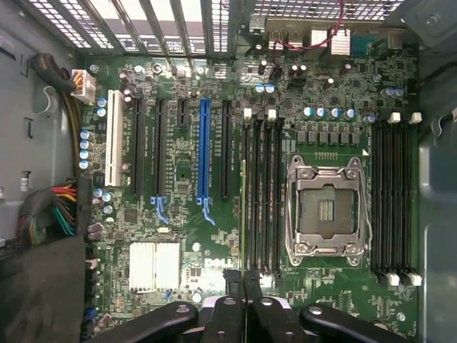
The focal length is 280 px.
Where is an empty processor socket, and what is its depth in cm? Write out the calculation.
Location: (327, 211)
Opposite edges: (327, 255), (328, 167)
Size in the image = sqrt((328 - 327)**2 + (255 - 167)**2) = 88 px
Real size ~ 8.2 cm
Distance from the camera = focal length * real size / size in the image = 280 * 8.2 / 88 = 26.1 cm
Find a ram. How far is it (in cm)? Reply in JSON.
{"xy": [243, 214], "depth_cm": 26.1}
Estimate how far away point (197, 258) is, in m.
0.261
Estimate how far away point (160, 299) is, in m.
0.258
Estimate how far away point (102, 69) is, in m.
0.264
